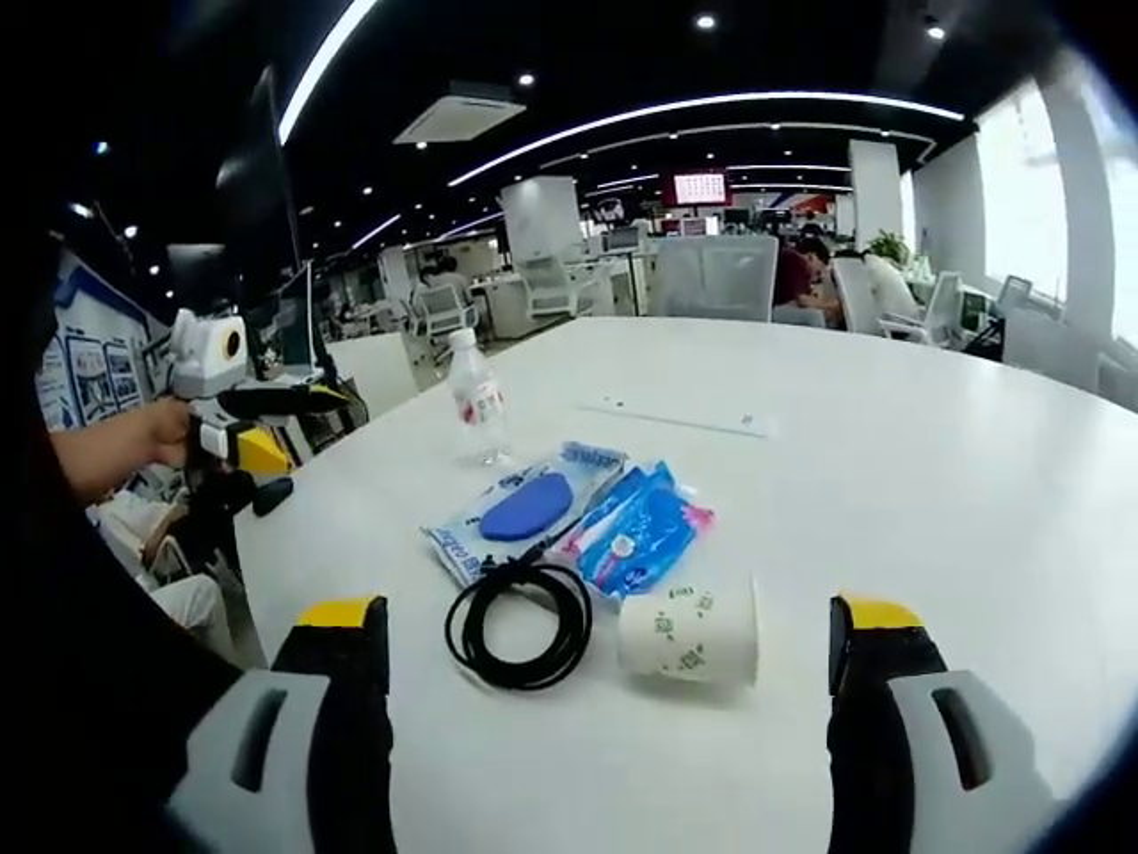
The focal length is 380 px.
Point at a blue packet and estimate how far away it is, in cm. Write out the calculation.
Position in the image: (653, 529)
Edge pixels: (615, 513), (673, 563)
Span in the image = √((673 - 615)² + (563 - 513)²) = 77 px
True span ≈ 6.5 cm
Distance = focal length · true span / span in the image = 380 · 6.5 / 77 = 32.1 cm
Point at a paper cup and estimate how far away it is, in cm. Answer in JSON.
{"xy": [694, 632], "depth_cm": 19.2}
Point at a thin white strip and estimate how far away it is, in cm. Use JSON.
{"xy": [536, 143], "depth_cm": 364.0}
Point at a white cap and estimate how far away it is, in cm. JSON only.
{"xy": [459, 338], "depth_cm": 43.3}
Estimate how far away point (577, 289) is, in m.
3.030
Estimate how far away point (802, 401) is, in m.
0.538
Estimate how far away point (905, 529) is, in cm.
28.0
